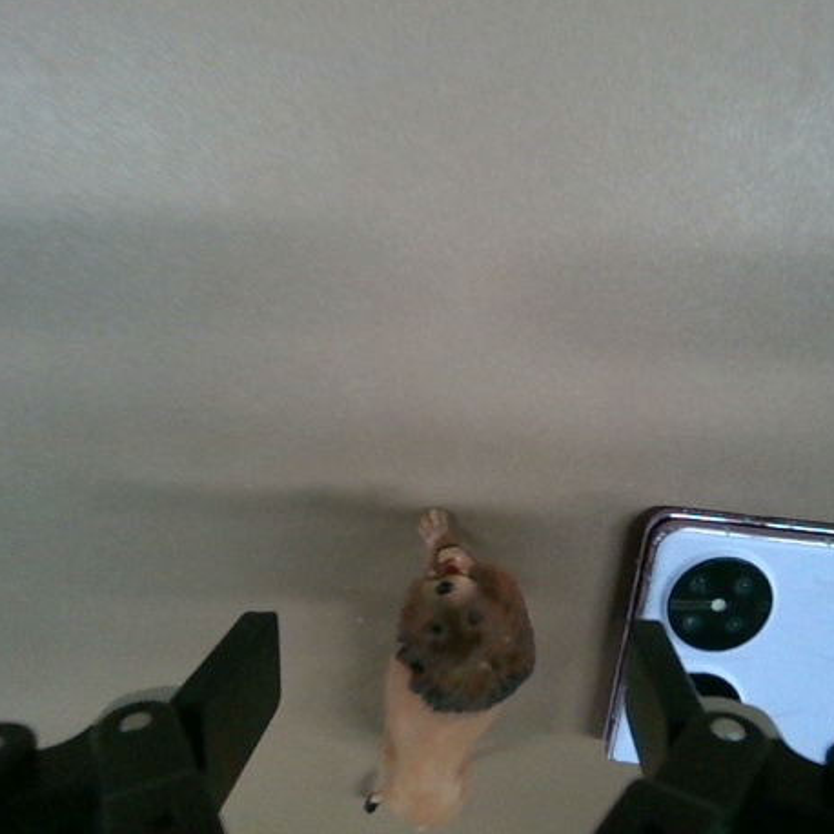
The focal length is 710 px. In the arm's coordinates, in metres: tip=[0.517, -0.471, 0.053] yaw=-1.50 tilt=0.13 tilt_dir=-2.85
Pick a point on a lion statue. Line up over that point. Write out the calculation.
Lion statue: at (437, 752)
Spot straight below the gripper: (453, 671)
Gap right in the image ≈ -0.004 m
Gap up in the image ≈ -0.028 m
Image right, in the arm's axes = (cos(yaw), sin(yaw)) = (cos(-1.50), sin(-1.50)) = (0.071, -0.997)
Image up, in the arm's axes = (-sin(yaw), cos(yaw)) = (0.997, 0.071)
Move = gap right × image right + gap up × image up = -0.004 × (0.071, -0.997) + (-0.028) × (0.997, 0.071) = (-0.028, 0.002) m
New position = tip + move = (0.517, -0.471) + (-0.028, 0.002) = (0.489, -0.469) m
Distance to move = √((-0.028)² + 0.002²) = 0.028 m
Lined up before the move (within 0.02 m)? 0.028 ≥ 0.02, so no
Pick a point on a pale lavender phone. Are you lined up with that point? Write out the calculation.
Pale lavender phone: at (765, 636)
Spot straight below the gripper: (453, 671)
Gap right in the image ≈ 0.092 m
Gap up in the image ≈ -0.019 m, ignoring height (the point only appears above the landing spot because of the viewpoint)
Image right, in the arm's axes = (cos(yaw), sin(yaw)) = (cos(-1.50), sin(-1.50)) = (0.071, -0.997)
Image up, in the arm's axes = (-sin(yaw), cos(yaw)) = (0.997, 0.071)
Move = gap right × image right + gap up × image up = 0.092 × (0.071, -0.997) + (-0.019) × (0.997, 0.071) = (-0.012, -0.093) m
New position = tip + move = (0.517, -0.471) + (-0.012, -0.093) = (0.505, -0.564) m
Distance to move = √((-0.012)² + (-0.093)²) = 0.094 m
Lined up (within 0.02 m)? 0.094 ≥ 0.02, so no
